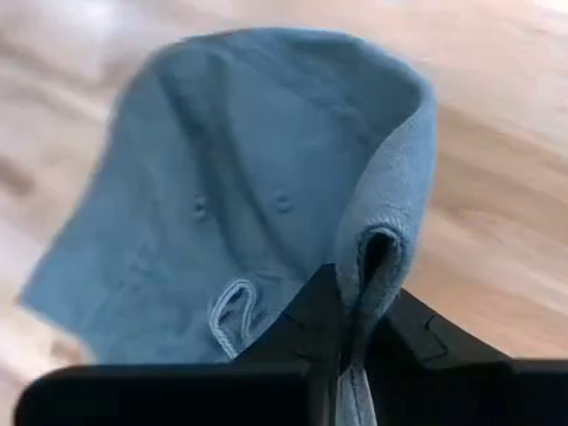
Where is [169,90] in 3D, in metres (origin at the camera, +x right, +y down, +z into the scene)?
(-0.050, -0.054, 0.173)

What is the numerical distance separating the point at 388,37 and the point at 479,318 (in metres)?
0.113

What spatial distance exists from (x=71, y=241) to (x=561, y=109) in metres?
0.237

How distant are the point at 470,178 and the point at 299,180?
0.064 m

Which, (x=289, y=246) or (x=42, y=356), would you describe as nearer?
(x=289, y=246)

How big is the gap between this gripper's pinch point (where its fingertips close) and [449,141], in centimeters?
6.6

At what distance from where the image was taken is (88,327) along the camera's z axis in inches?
8.50

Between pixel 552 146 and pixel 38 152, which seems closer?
pixel 552 146

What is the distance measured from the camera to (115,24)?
179 mm

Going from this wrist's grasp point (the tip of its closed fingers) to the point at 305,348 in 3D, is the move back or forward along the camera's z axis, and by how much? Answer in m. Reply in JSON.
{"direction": "back", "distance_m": 0.047}

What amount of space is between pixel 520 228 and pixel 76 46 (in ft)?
0.698

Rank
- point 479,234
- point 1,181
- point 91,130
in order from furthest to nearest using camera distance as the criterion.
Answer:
point 1,181 > point 91,130 > point 479,234

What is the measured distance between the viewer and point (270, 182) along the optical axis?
15.8 cm

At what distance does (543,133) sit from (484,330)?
0.079 metres

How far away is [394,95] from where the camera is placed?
5.30 inches

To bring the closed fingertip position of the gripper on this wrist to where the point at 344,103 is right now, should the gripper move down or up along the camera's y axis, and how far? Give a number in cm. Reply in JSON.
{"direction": "up", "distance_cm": 6.0}

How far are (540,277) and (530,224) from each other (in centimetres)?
2.1

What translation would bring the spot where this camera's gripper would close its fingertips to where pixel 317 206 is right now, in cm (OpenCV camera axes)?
(-0.6, -2.1, 4.6)

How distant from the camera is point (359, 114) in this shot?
141 millimetres

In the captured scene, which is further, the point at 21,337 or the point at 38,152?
the point at 21,337

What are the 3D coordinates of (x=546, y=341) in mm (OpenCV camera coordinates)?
(101, 49, 138)

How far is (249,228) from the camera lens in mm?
167

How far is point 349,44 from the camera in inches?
5.39

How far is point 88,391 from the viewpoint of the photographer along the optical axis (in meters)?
0.037

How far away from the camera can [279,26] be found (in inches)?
5.82

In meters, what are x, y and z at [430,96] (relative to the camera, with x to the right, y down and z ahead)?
(0.051, -0.041, 0.130)

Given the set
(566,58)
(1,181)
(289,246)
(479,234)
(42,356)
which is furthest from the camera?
(42,356)
